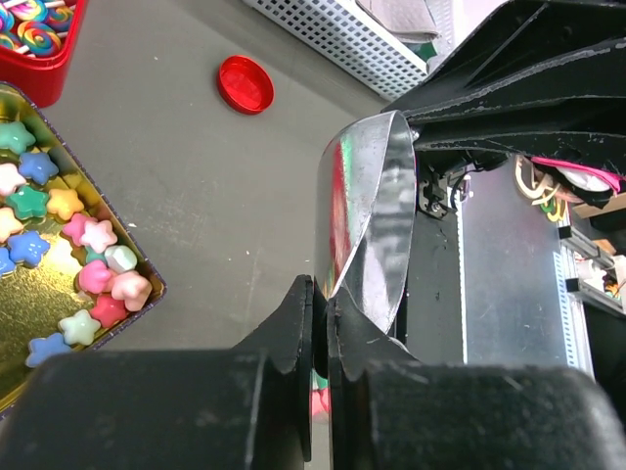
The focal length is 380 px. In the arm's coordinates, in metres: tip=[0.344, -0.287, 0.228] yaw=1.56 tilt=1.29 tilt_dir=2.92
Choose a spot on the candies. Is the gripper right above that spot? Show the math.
Candies: at (75, 227)
Going straight down, the gripper lands at: (320, 284)
Gap right in the picture ≈ -0.083 m
Gap up in the picture ≈ 0.065 m
Picture right, in the arm's axes = (cos(yaw), sin(yaw)) = (cos(1.56), sin(1.56)) = (0.011, 1.000)
Picture up, in the arm's axes = (-sin(yaw), cos(yaw)) = (-1.000, 0.011)
Move = gap right · picture right + gap up · picture up = -0.083 · (0.011, 1.000) + 0.065 · (-1.000, 0.011) = (-0.066, -0.082) m
Goal = tip + move = (0.344, -0.287) + (-0.066, -0.082) = (0.278, -0.369) m
Distance to move = √((-0.066)² + (-0.082)²) = 0.105 m
Lined up (within 0.02 m)? 0.105 ≥ 0.02, so no
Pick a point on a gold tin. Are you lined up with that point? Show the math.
Gold tin: at (147, 295)
Going straight down, the gripper lands at: (320, 284)
Gap right in the picture ≈ -0.030 m
Gap up in the picture ≈ 0.021 m (measured parallel to the ground, though from here the point appears below the landing spot)
Picture right, in the arm's axes = (cos(yaw), sin(yaw)) = (cos(1.56), sin(1.56)) = (0.011, 1.000)
Picture up, in the arm's axes = (-sin(yaw), cos(yaw)) = (-1.000, 0.011)
Move = gap right · picture right + gap up · picture up = -0.030 · (0.011, 1.000) + 0.021 · (-1.000, 0.011) = (-0.021, -0.030) m
Goal = tip + move = (0.344, -0.287) + (-0.021, -0.030) = (0.323, -0.317) m
Distance to move = √((-0.021)² + (-0.030)²) = 0.037 m
Lined up (within 0.02 m)? 0.037 ≥ 0.02, so no
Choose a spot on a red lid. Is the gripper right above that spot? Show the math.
Red lid: at (245, 83)
Going straight down, the gripper lands at: (320, 284)
Gap right in the picture ≈ 0.042 m (measured parallel to the ground, though from here the point appears left of the landing spot)
Gap up in the picture ≈ 0.270 m
Picture right, in the arm's axes = (cos(yaw), sin(yaw)) = (cos(1.56), sin(1.56)) = (0.011, 1.000)
Picture up, in the arm's axes = (-sin(yaw), cos(yaw)) = (-1.000, 0.011)
Move = gap right · picture right + gap up · picture up = 0.042 · (0.011, 1.000) + 0.270 · (-1.000, 0.011) = (-0.270, 0.045) m
Goal = tip + move = (0.344, -0.287) + (-0.270, 0.045) = (0.074, -0.242) m
Distance to move = √((-0.270)² + 0.045²) = 0.274 m
Lined up (within 0.02 m)? 0.274 ≥ 0.02, so no
